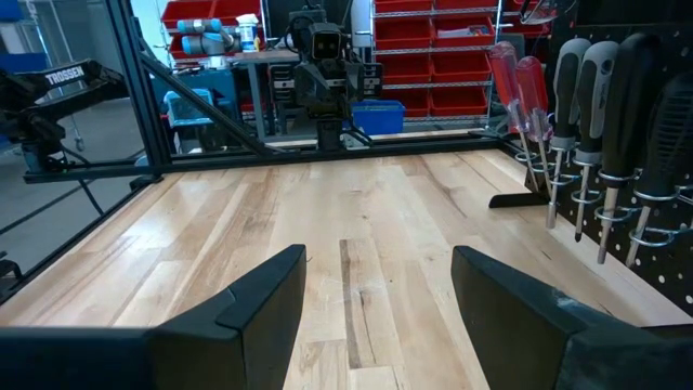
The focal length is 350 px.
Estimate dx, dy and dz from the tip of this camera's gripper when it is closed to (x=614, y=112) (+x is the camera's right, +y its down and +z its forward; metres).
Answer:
(0.193, -0.083, 0.156)

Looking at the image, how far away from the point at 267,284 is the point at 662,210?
321 mm

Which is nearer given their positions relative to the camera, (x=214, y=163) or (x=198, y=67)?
(x=214, y=163)

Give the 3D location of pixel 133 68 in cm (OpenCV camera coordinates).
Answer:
(-39.8, -23.7, 64.7)

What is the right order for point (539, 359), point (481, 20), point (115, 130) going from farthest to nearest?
point (115, 130) → point (481, 20) → point (539, 359)

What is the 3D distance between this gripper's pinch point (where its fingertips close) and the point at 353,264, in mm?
298

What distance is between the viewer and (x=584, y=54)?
28.5 centimetres

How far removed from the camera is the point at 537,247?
41.0 centimetres

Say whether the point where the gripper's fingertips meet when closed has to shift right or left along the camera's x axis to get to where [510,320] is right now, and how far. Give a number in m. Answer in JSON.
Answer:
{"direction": "right", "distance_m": 0.025}

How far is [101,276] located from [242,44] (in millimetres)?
2353

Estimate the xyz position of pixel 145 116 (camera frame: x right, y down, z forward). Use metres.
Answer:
(-0.396, -0.157, 0.683)

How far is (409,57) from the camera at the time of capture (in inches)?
140.38

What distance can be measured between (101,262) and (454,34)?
3730mm

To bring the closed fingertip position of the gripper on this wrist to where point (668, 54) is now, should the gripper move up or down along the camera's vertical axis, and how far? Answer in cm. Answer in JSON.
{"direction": "up", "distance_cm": 11.4}

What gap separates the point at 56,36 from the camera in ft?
13.810

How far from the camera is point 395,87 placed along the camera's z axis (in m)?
3.668

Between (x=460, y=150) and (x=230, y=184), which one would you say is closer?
(x=230, y=184)

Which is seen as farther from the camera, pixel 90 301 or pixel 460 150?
pixel 460 150

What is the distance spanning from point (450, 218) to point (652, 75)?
28.1 centimetres

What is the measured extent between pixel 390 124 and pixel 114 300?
253.7cm

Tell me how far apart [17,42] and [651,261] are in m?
5.556

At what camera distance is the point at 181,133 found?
2543 millimetres

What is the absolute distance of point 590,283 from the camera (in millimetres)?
347

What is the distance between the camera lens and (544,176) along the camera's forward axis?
440 mm

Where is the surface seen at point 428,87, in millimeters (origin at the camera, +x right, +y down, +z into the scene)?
(842, -1142, 3663)

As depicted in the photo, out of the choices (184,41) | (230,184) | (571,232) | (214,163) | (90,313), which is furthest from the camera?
(184,41)

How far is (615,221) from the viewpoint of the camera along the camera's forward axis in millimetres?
300
